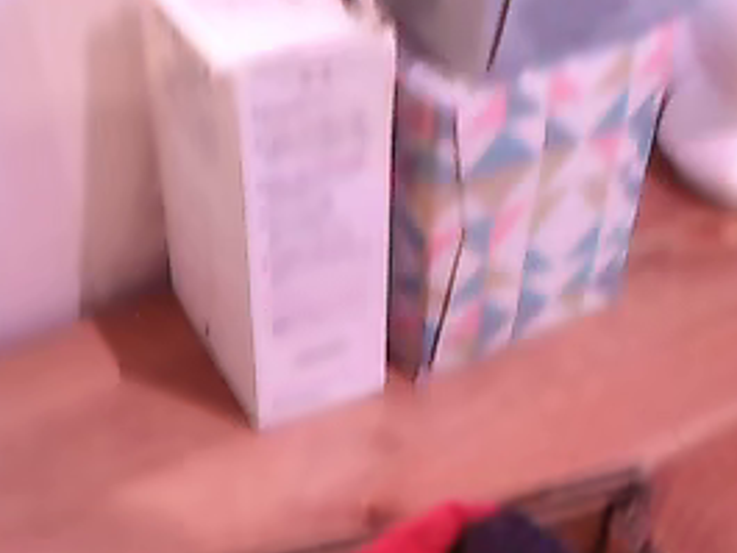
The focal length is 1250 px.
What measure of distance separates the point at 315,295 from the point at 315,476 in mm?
67

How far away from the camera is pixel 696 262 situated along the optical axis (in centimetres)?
53.9

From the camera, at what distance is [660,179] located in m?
0.59

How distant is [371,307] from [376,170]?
0.06 metres

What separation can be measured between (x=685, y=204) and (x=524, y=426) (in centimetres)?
16.5

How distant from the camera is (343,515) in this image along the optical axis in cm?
42.6

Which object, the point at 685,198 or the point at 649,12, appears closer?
the point at 649,12

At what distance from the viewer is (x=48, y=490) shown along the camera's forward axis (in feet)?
1.42

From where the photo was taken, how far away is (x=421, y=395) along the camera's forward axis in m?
0.47

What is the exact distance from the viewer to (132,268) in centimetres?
50.6

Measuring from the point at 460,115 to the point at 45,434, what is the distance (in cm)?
19.2

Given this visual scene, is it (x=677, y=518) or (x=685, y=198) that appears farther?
(x=685, y=198)

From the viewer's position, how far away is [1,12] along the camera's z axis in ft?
1.36

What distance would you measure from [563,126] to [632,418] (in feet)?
0.38

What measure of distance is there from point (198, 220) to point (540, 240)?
12.3 centimetres

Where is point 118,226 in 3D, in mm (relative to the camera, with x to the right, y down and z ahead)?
(-97, -19, 490)

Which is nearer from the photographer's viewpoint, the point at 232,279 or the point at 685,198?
the point at 232,279

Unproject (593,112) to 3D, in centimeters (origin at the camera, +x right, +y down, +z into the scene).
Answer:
(7.6, -5.5, 43.1)

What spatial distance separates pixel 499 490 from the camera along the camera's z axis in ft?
1.43

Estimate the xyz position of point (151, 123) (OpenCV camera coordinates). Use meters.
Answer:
(-0.080, -0.056, 0.471)

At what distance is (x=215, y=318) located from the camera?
46.3cm
